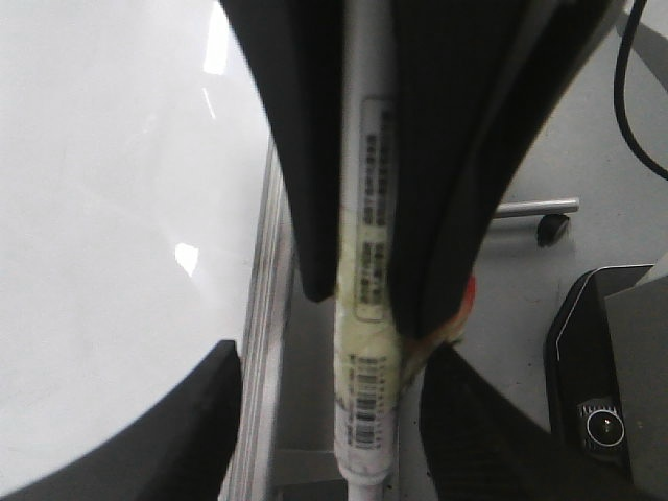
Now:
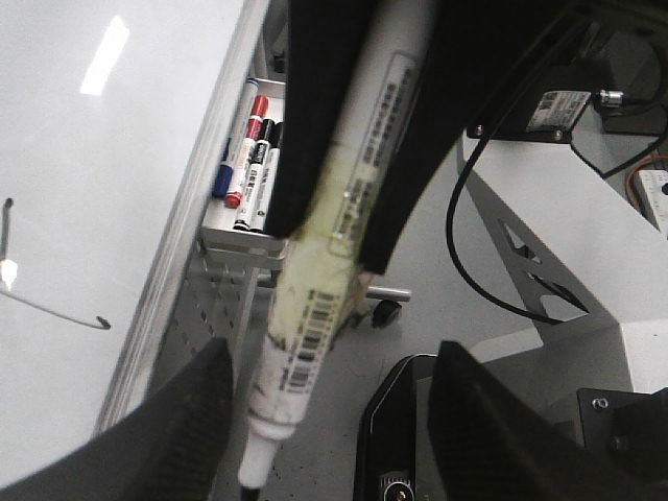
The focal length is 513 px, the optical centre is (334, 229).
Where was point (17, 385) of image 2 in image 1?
[140, 382]
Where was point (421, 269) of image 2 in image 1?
[587, 172]
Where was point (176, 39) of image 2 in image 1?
out of view
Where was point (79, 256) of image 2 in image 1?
[178, 231]
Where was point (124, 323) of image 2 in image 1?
[242, 295]
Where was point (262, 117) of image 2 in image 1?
hidden
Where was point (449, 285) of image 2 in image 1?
[626, 183]
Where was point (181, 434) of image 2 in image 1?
on the gripper
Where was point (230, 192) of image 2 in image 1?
hidden
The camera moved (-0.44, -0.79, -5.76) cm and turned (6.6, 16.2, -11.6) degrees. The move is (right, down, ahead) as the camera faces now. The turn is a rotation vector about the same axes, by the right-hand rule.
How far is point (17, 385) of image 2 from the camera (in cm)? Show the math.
Same point in image 1: (140, 382)
Lens distortion: small
With the camera's turn undone = (140, 382) rotated by (-6.6, -16.2, 11.6) degrees = (-107, 415)
Disparity in x = -107 - 17 = -124 px
Pixels from centre = -107 - 334 = -441 px
Depth = (focal length * move right - pixels from centre * move ahead) / disparity = (513 * (-0.44) - (-441) * (-5.76)) / (-124) = (-225.72 - 2540.16) / (-124) = -2765.88 / (-124) = 22.3 cm
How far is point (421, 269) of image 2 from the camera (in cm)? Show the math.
Same point in image 1: (587, 172)
Lens distortion: small
With the camera's turn undone = (587, 172) rotated by (-6.6, -16.2, 11.6) degrees = (425, 267)
Disparity in x = 425 - 421 = 4 px, too small to triangulate
Depth ~ 132.8 cm
